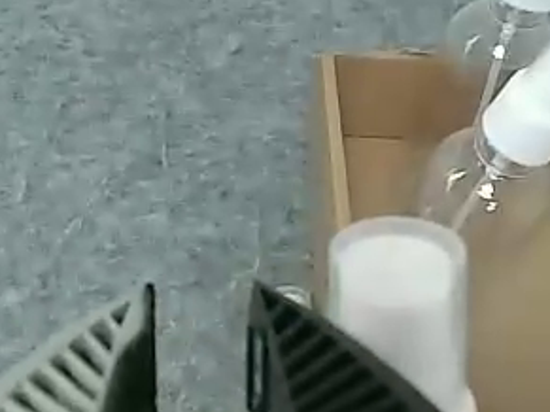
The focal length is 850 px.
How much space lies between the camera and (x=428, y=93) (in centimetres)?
36.5

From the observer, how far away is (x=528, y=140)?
236 millimetres

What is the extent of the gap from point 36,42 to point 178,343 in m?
0.176

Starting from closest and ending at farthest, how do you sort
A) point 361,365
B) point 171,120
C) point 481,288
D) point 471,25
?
point 361,365 < point 471,25 < point 481,288 < point 171,120

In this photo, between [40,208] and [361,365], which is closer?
[361,365]

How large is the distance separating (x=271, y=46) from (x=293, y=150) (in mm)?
69

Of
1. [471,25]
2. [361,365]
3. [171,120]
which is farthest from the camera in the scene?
[171,120]

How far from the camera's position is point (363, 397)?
10.5 cm

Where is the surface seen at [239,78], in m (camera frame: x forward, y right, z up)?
(0.408, -0.017, 0.062)

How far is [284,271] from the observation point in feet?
1.130

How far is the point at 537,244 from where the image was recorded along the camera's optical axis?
365 mm

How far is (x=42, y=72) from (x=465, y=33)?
0.657 feet

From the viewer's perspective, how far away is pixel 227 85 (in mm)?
404

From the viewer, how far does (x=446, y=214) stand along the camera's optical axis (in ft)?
0.881

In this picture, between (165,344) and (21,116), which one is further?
(21,116)

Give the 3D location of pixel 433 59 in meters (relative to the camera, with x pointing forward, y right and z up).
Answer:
(0.351, 0.065, 0.060)

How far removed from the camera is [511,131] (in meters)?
0.237

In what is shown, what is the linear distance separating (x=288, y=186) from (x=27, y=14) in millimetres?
163

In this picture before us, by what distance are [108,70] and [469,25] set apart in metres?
0.178

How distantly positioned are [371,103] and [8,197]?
0.159 m

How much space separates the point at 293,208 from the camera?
1.192 ft

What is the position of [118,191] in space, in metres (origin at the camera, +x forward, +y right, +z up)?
(0.360, -0.067, 0.006)

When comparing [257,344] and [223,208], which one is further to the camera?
[223,208]
